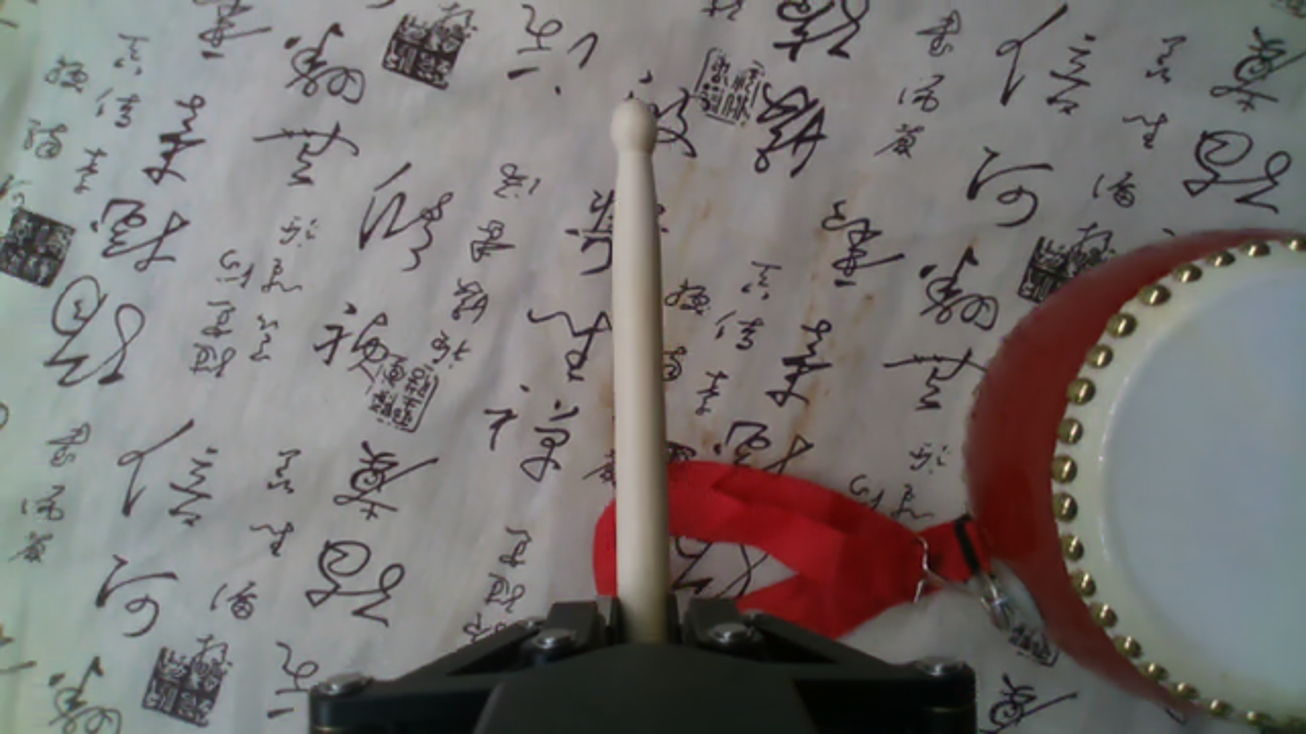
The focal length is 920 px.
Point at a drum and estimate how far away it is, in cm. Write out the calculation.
Location: (1135, 431)
Edges: (1135, 251), (1135, 692)
Apparent size = 692 - 251 = 441 px
Actual size ~ 15.7 cm
Distance from the camera = focal length * actual size / apparent size = 920 * 15.7 / 441 = 32.8 cm
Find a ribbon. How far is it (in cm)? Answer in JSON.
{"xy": [864, 561], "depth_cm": 39.1}
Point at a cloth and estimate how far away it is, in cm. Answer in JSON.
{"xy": [307, 174], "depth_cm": 42.6}
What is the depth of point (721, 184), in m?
0.421
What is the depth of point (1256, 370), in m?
0.300
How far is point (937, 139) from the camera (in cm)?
42.0
